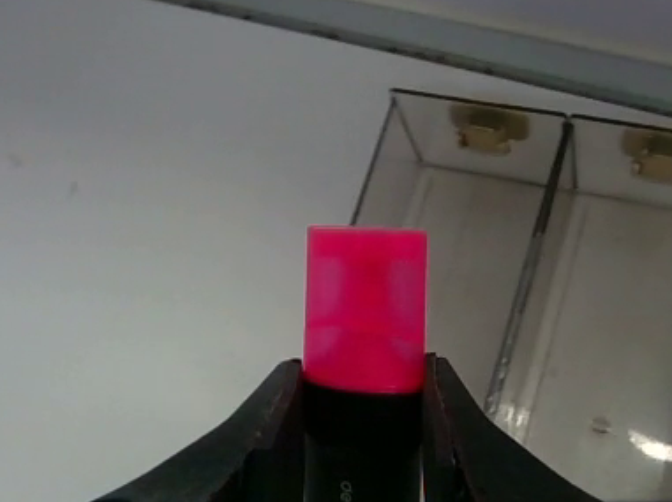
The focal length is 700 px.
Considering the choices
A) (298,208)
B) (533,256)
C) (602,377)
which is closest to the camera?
(533,256)

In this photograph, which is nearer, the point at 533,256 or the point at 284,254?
the point at 533,256

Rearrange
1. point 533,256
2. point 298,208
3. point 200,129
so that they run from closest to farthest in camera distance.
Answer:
point 533,256 < point 298,208 < point 200,129

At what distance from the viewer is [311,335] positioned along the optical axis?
0.458 feet

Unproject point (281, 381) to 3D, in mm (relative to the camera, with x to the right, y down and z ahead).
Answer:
(-10, 24, 128)

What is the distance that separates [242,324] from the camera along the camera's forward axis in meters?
0.362

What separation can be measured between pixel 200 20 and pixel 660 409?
1.152 ft

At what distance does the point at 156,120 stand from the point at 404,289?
1.088 ft

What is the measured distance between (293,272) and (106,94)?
185 mm

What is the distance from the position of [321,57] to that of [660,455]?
0.916 ft

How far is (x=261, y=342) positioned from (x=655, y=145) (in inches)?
8.12

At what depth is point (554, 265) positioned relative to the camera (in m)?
0.321

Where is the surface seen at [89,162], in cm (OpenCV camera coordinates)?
(-14.9, -5.3, 43.6)

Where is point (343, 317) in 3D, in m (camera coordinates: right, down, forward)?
(0.001, 0.013, 0.136)

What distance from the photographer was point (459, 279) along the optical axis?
33.5 centimetres

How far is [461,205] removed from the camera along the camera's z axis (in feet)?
1.148

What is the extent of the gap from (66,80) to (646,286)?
375mm

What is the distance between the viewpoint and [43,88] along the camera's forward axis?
1.548ft

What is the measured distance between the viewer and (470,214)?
34.6 centimetres

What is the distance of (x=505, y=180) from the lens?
0.346 m

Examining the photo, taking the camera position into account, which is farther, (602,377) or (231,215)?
(231,215)

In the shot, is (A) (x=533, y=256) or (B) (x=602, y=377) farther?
(B) (x=602, y=377)

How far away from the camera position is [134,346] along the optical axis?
377 millimetres
